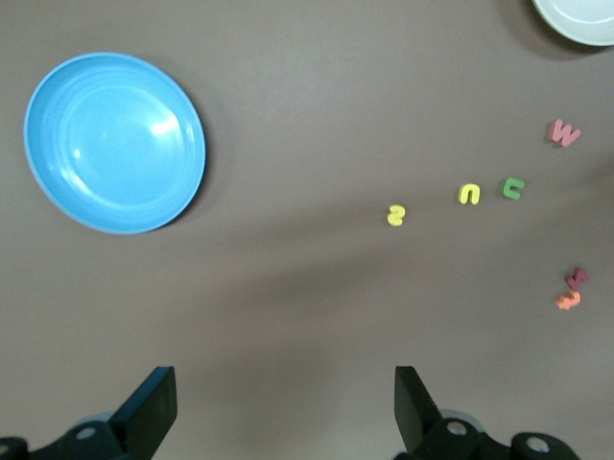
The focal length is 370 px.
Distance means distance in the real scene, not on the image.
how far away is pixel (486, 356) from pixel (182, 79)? About 21.1 inches.
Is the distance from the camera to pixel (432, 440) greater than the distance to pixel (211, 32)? No.
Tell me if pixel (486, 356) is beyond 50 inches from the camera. No.
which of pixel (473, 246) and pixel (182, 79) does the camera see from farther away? Pixel (473, 246).
